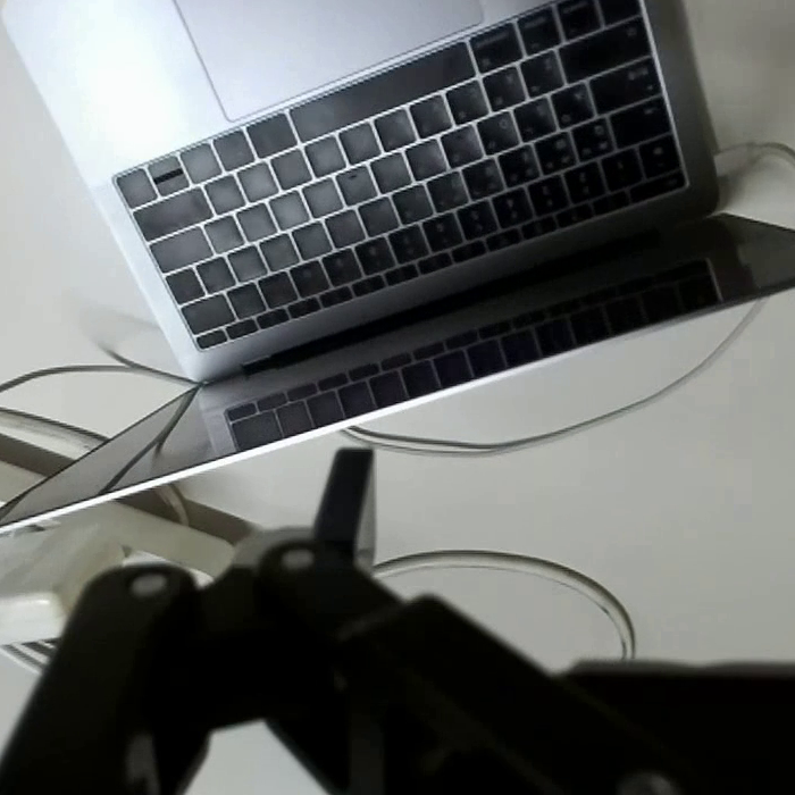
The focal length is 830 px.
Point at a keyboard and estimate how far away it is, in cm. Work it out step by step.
Pixel: (501, 140)
Edge pixels: (159, 269), (659, 79)
Apparent size = sqrt((659 - 159)**2 + (269 - 79)**2) = 535 px
Actual size ~ 27.6 cm
Distance = focal length * actual size / apparent size = 830 * 27.6 / 535 = 42.8 cm
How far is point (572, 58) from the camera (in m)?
0.398
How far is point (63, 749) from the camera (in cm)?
8.0
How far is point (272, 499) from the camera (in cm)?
51.6
